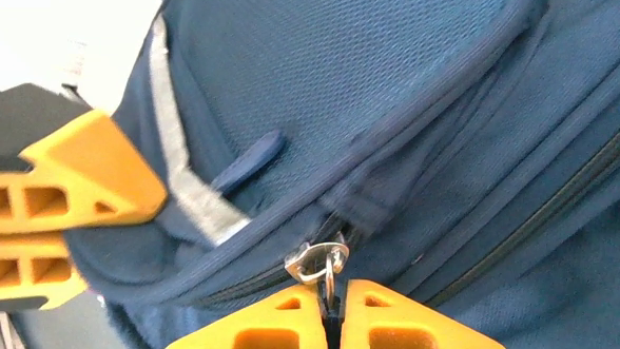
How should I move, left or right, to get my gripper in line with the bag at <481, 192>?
right
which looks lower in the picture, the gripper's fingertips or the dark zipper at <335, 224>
the gripper's fingertips
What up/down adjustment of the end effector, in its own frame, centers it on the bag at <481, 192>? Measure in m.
up 0.021
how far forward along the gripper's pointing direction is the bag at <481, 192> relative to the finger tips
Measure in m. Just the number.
0.013
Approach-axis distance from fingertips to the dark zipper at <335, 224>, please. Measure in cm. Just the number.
0.5
